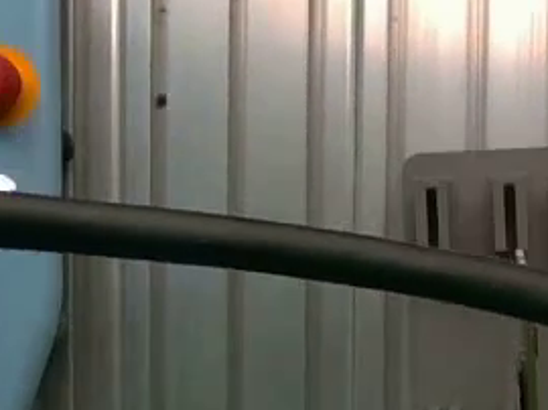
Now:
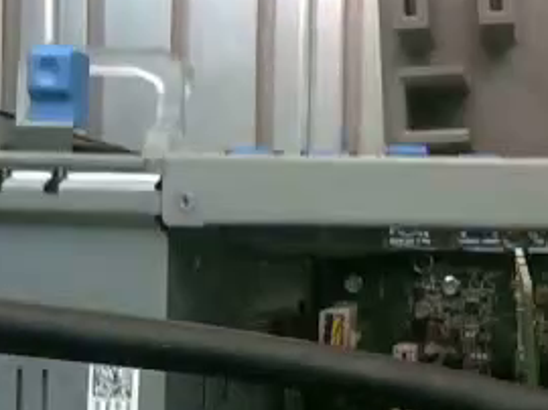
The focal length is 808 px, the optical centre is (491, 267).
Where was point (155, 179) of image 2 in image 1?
out of view
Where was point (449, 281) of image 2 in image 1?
out of view
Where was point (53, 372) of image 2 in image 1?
out of view
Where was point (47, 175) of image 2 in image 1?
out of view
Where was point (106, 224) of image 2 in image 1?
out of view
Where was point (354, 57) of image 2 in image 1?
out of view
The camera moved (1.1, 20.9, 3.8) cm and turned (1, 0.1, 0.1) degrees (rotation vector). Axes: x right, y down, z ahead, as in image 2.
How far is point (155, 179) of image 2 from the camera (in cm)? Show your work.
Same point in image 1: out of view, so can't triangulate
Estimated depth ≈ 19.5 cm
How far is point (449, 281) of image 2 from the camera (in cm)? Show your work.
Same point in image 1: out of view, so can't triangulate
Estimated depth ≈ 34.3 cm
